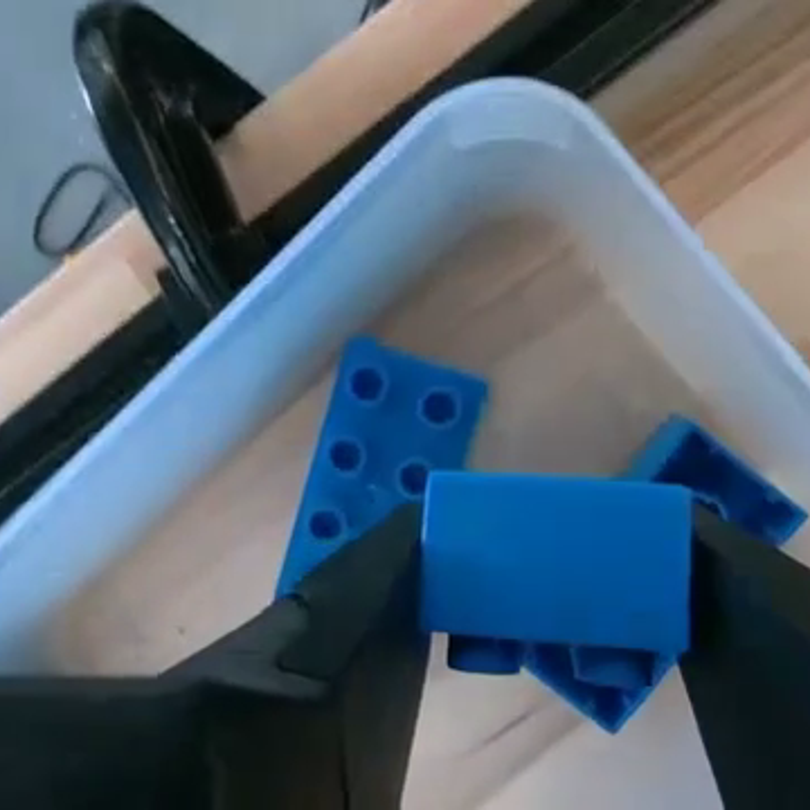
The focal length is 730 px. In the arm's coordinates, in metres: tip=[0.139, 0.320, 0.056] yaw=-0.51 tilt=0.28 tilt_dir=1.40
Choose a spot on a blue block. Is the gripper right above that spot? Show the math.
Blue block: at (406, 403)
Where the gripper would land: (555, 539)
Gap right in the image ≈ -0.032 m
Gap up in the image ≈ 0.016 m
Image right, in the arm's axes = (cos(yaw), sin(yaw)) = (cos(-0.51), sin(-0.51)) = (0.873, -0.488)
Image up, in the arm's axes = (-sin(yaw), cos(yaw)) = (0.488, 0.873)
Move = gap right × image right + gap up × image up = -0.032 × (0.873, -0.488) + 0.016 × (0.488, 0.873) = (-0.020, 0.030) m
Goal = tip + move = (0.139, 0.320) + (-0.020, 0.030) = (0.119, 0.350) m
Length of the move = √((-0.020)² + 0.030²) = 0.036 m
Lined up (within 0.02 m)? 0.036 ≥ 0.02, so no
